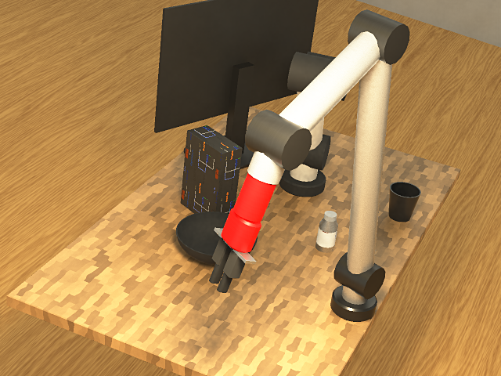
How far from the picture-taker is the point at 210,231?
2.368 meters

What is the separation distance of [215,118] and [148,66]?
2.066 feet

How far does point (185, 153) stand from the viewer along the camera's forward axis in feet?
7.948

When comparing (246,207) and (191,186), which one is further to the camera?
(191,186)

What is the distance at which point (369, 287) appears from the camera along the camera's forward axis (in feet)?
6.911

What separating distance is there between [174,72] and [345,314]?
772 millimetres

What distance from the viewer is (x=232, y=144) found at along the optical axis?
2.356 metres

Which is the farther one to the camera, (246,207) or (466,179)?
(466,179)

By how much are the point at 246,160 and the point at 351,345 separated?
0.801m

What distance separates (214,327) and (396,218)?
2.252ft

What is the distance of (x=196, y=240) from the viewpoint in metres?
2.341

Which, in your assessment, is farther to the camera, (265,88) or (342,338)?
(265,88)

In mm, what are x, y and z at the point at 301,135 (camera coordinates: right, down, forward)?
(85, -87, 1620)

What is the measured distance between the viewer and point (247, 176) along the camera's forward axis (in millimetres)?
1664

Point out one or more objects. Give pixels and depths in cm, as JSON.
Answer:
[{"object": "bottle", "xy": [327, 233], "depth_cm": 234.7}, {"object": "monitor", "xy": [228, 60], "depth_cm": 258.4}]

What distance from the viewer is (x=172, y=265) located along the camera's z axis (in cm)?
225.6

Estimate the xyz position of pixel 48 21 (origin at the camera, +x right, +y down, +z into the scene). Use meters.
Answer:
(-1.103, -0.910, 5.326)

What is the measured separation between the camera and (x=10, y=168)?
3907 mm
